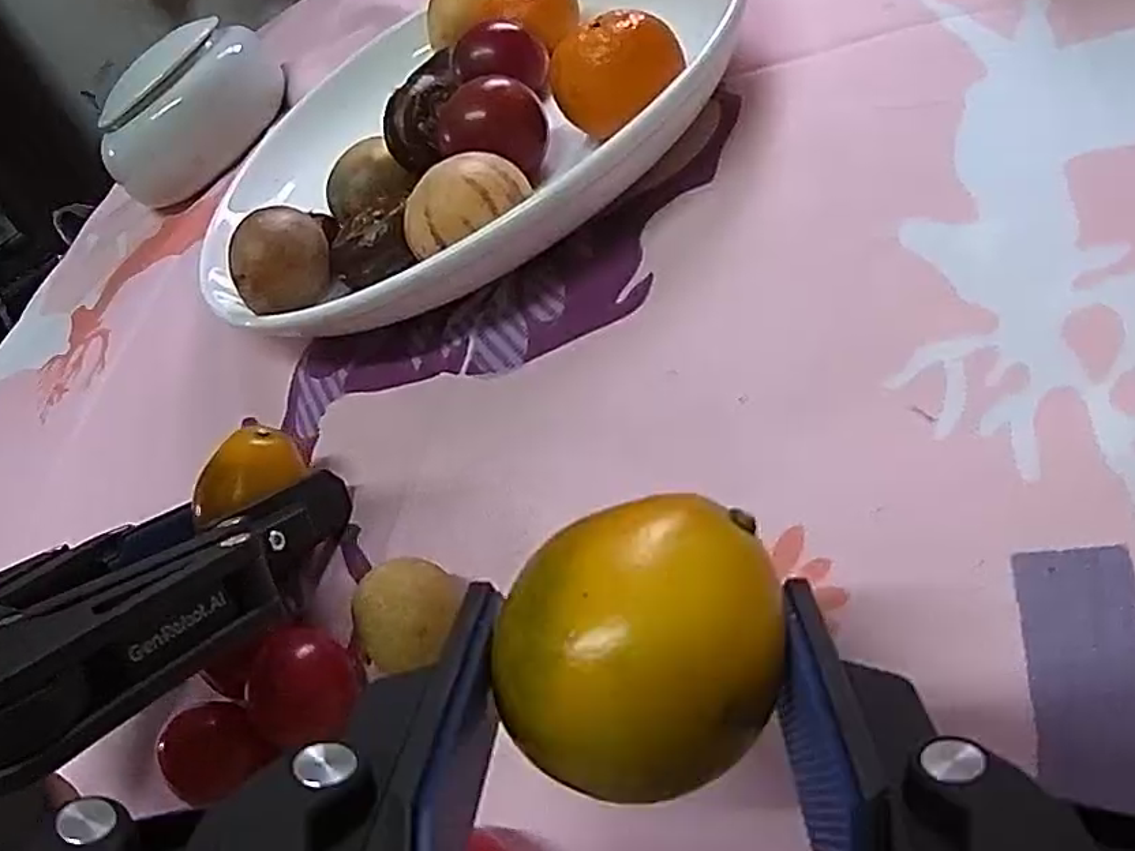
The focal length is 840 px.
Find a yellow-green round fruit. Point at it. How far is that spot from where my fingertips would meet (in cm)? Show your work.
Where the fingertips would meet: at (650, 624), depth ~ 12.9 cm
Yellow-green round fruit: at (641, 625), depth ~ 9.6 cm
Ahead = object depth - fingertip depth = 9.6 - 12.9 = -3.3 cm
Right of the fingertips ~ -0.1 cm
Down from the fingertips ~ -0.9 cm
Straight-line distance = sqrt(ahead**2 + right**2 + down**2) = sqrt((-3.3)**2 + (-0.1)**2 + (-0.9)**2) = 3.4 cm
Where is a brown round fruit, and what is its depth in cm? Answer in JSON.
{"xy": [278, 250], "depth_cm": 26.2}
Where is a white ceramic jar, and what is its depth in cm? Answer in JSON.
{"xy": [194, 102], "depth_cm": 44.8}
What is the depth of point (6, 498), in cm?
35.4
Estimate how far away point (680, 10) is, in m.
0.324
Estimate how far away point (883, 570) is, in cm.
16.0
